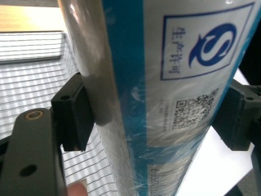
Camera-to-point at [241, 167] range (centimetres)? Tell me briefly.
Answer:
Maybe 45.8 centimeters.
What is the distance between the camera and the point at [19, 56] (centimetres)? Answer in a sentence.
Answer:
The camera is 36.4 centimeters from the point at [19, 56].
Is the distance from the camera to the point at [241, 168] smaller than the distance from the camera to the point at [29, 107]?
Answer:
No
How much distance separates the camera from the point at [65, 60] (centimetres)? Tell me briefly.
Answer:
Close to 37.8 centimeters.
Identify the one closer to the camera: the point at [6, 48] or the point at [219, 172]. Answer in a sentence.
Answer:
That's the point at [6, 48].
